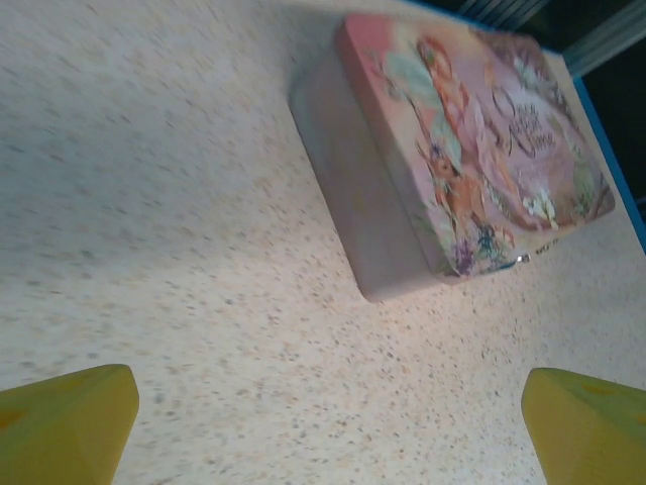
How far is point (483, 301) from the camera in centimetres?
34.7

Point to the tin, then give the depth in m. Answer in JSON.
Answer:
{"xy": [454, 162], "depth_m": 0.244}

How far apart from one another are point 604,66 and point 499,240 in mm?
597

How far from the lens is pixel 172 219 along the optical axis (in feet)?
0.763

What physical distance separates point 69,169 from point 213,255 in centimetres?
9.0

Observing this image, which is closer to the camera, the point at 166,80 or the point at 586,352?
the point at 166,80

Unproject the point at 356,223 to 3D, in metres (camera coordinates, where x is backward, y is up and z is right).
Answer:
(-0.269, 0.012, 0.023)

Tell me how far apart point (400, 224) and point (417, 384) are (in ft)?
0.416

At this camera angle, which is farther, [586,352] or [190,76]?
[586,352]

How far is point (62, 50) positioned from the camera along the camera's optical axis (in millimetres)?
231

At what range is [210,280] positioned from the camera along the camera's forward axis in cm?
23.3

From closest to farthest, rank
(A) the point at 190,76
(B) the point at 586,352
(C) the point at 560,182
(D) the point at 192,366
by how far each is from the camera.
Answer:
(D) the point at 192,366
(A) the point at 190,76
(C) the point at 560,182
(B) the point at 586,352

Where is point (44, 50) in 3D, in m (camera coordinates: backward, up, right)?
(-0.226, 0.111, -0.161)

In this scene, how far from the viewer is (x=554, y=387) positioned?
0.268 ft

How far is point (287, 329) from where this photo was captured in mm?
247

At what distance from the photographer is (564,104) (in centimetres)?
35.6

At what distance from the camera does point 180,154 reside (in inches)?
9.76

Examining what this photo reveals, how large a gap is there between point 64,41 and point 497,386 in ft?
1.293
